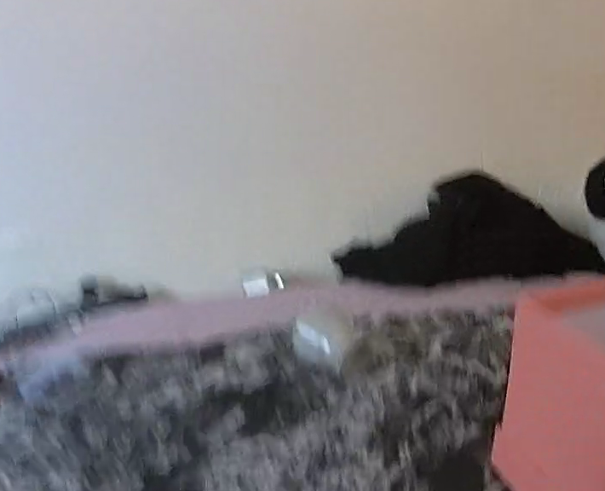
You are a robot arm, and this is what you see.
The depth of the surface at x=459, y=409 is 414 millimetres.
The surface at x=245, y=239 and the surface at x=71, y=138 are 339 millimetres apart.
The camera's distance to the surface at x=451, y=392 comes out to 442 millimetres.
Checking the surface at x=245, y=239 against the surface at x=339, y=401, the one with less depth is the surface at x=339, y=401.
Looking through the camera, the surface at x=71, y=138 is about 807 millimetres away.
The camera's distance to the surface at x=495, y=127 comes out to 763 millimetres.
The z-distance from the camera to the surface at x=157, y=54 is 765 millimetres.
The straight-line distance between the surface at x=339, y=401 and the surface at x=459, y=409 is 107 millimetres.
